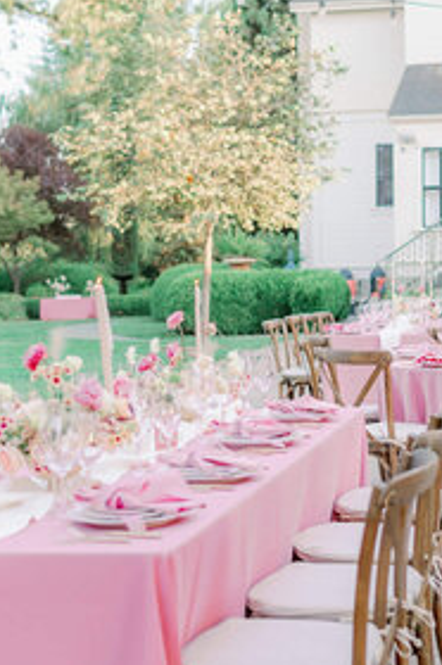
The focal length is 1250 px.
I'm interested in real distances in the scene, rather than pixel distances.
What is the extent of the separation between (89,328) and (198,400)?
66.3 feet

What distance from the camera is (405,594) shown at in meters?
3.31

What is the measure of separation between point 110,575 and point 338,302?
755 inches

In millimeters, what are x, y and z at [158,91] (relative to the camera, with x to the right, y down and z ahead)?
(-1071, -4129, 21492)

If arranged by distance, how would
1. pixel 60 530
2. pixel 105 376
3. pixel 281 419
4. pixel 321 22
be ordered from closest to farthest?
pixel 60 530 → pixel 105 376 → pixel 281 419 → pixel 321 22

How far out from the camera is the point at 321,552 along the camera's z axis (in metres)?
4.38

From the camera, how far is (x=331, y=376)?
788 centimetres

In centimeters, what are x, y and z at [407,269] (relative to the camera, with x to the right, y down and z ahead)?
(361, -122, 2404)

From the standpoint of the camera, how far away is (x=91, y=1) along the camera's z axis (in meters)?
27.6

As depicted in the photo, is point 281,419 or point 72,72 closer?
point 281,419

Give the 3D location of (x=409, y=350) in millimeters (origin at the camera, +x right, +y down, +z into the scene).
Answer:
(1299, 123, 8540)

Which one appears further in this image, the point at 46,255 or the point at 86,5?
the point at 46,255

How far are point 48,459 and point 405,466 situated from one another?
1.02m

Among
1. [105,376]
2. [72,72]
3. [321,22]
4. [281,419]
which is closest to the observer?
[105,376]

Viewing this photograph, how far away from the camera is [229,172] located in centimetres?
2105

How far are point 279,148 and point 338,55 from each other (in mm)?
6320

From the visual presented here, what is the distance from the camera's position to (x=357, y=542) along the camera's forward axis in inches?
176

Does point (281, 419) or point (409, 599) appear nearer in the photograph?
point (409, 599)

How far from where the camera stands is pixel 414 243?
80.0 feet

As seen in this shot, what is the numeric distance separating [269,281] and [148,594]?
1954 centimetres

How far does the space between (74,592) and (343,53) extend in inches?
1008

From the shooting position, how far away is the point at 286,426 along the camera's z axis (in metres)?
5.05

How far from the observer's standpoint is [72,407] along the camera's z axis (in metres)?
3.85
